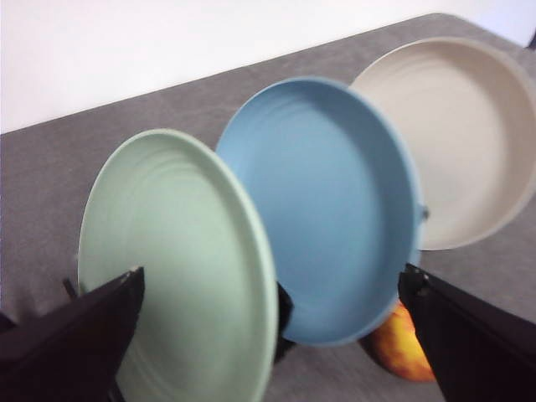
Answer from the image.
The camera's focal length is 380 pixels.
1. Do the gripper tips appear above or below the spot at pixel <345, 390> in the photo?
above
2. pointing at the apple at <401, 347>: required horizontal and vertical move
right 96 millimetres, down 133 millimetres
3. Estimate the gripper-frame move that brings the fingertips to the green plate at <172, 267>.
left 68 millimetres, down 59 millimetres, forward 108 millimetres
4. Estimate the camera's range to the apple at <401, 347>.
about 288 millimetres
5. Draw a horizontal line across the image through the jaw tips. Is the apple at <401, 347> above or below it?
below
